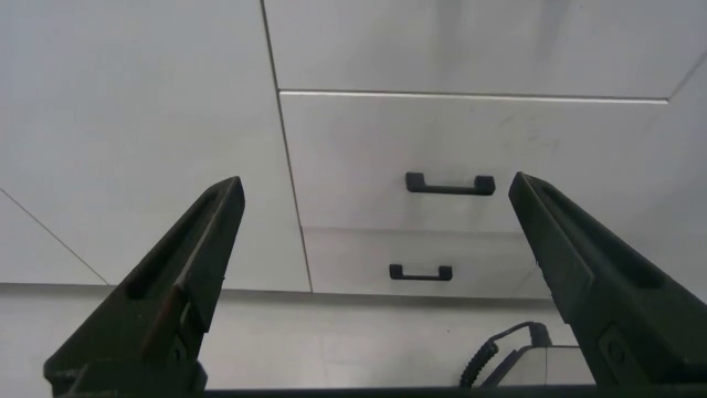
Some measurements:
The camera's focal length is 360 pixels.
<question>Can you tell how far pixel <429, 75> is from the camera?</question>
<answer>31 centimetres</answer>
<question>Tell me how far it is between pixel <489, 320> and pixel <429, 75>.</question>
<answer>55 centimetres</answer>
<question>Is pixel <535, 306> or pixel <365, 271> the nearer one?</question>
<answer>pixel <365, 271></answer>
<question>For this image, determine the depth of pixel <235, 263>.</question>
<answer>57 centimetres</answer>
<question>What's the depth to pixel <566, 239>?</question>
<answer>10 centimetres</answer>
